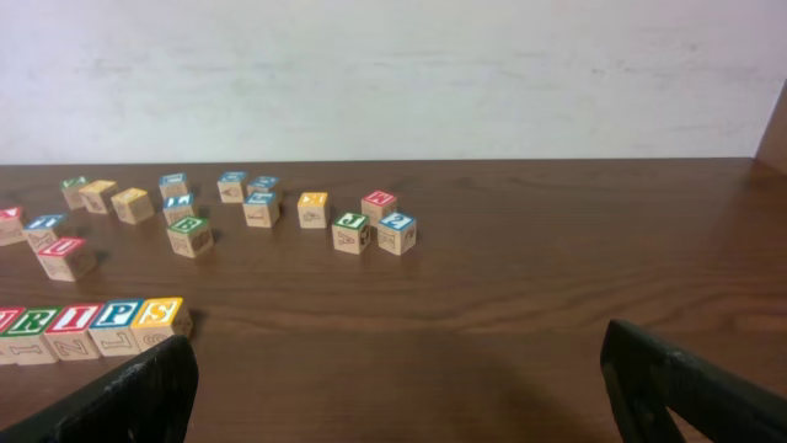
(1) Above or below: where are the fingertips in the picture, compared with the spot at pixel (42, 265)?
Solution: below
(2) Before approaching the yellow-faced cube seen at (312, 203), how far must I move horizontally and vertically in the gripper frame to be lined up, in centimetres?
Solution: 8.7cm left / 9.7cm down
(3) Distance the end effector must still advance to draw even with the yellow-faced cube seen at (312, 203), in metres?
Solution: 0.338m
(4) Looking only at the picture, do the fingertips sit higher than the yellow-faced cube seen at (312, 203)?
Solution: no
